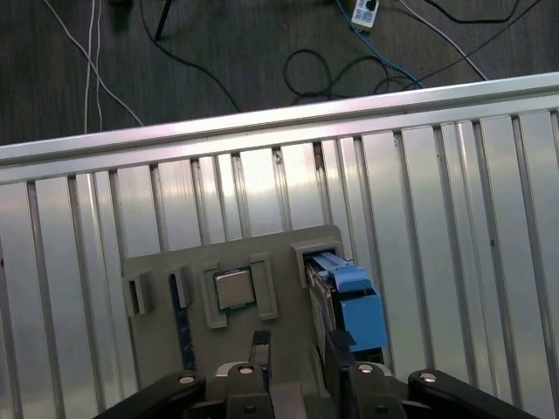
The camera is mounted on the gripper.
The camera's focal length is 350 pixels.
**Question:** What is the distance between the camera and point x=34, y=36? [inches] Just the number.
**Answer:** 46.3

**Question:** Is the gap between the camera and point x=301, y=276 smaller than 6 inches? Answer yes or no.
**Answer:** no

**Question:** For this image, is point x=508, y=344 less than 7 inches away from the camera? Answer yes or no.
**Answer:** no

